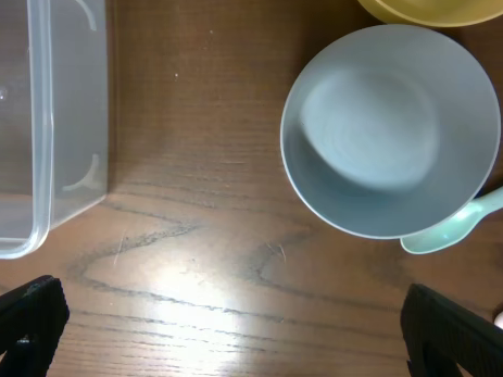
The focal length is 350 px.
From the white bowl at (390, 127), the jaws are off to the left as seen in the photo.
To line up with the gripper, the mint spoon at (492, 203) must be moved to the left in this image.
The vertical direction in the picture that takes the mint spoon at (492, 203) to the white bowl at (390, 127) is up.
